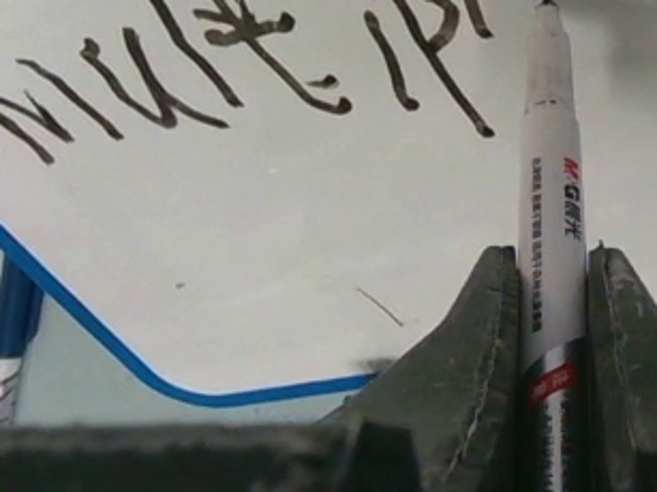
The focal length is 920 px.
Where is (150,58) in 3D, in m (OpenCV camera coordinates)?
(-0.035, -0.039, 0.202)

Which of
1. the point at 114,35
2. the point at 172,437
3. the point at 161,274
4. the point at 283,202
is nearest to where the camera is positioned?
the point at 172,437

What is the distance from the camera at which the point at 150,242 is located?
0.247m

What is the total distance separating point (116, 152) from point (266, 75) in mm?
47

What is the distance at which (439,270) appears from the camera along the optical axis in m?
0.227

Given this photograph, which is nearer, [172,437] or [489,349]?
[172,437]

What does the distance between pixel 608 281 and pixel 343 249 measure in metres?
0.116

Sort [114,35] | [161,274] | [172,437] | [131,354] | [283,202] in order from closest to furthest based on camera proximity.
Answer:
1. [172,437]
2. [114,35]
3. [283,202]
4. [161,274]
5. [131,354]

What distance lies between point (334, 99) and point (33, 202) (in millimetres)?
88

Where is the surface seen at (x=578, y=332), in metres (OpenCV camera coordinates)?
(0.031, 0.011, 0.113)

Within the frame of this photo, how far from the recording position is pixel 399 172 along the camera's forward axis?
0.679 ft

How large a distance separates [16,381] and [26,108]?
17.2cm

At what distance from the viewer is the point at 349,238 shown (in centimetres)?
22.7

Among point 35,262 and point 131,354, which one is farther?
point 131,354

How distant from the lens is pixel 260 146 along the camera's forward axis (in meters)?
0.213

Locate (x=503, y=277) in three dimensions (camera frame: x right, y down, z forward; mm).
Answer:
(24, 4, 125)

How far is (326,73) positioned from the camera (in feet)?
0.632

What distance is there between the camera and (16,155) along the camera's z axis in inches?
9.23

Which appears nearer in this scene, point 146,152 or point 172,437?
point 172,437

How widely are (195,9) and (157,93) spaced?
0.084ft

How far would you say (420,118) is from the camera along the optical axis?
19.4 centimetres

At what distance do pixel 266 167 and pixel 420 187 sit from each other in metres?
0.035

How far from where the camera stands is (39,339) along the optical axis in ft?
1.211
